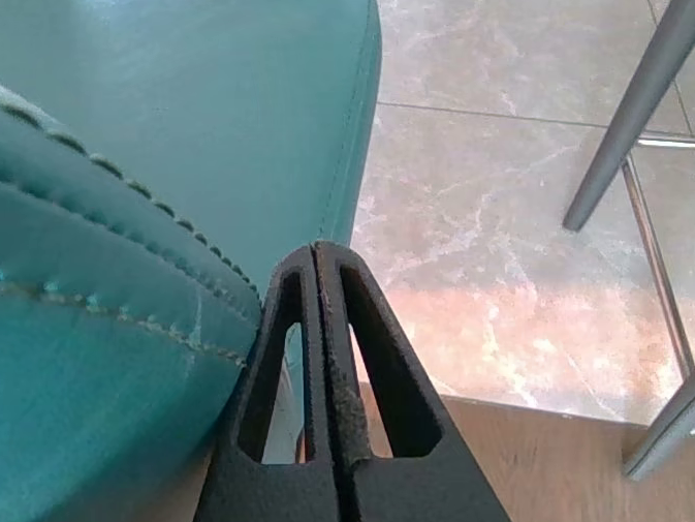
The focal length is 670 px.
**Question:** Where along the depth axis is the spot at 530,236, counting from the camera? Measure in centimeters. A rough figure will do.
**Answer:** around 111 cm

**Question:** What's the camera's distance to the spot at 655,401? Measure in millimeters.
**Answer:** around 928 mm

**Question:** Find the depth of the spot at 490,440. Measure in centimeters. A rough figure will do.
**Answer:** around 87 cm

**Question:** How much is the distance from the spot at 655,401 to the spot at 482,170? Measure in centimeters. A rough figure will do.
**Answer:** around 48 cm

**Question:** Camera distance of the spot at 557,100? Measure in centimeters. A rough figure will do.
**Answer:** around 136 cm

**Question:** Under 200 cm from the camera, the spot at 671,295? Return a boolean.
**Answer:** true

